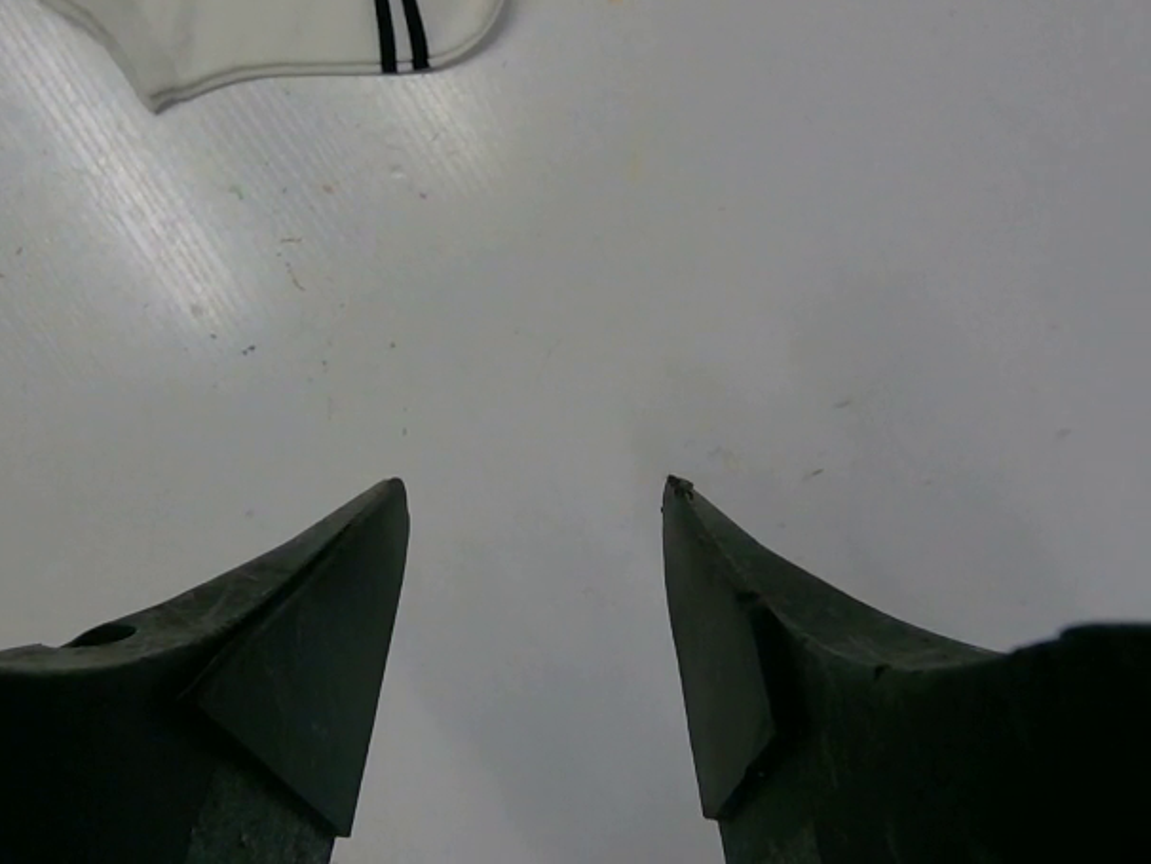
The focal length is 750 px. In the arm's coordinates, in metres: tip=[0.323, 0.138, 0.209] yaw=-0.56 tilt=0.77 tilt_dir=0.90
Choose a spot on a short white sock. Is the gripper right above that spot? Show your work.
Short white sock: pixel (190, 23)
Spot straight below the gripper: (508, 395)
Offset right in the image ~ -0.133 m
Offset up in the image ~ 0.159 m
Image right, in the arm's axes = (cos(yaw), sin(yaw)) = (cos(-0.56), sin(-0.56)) = (0.847, -0.531)
Image up, in the arm's axes = (-sin(yaw), cos(yaw)) = (0.531, 0.847)
Move = offset right * image right + offset up * image up = -0.133 * (0.847, -0.531) + 0.159 * (0.531, 0.847) = (-0.028, 0.205) m
Goal = tip + move = (0.323, 0.138) + (-0.028, 0.205) = (0.295, 0.343) m
Length of the move = sqrt((-0.028)**2 + 0.205**2) = 0.207 m
Lined up (within 0.02 m)? 0.207 >= 0.02, so no
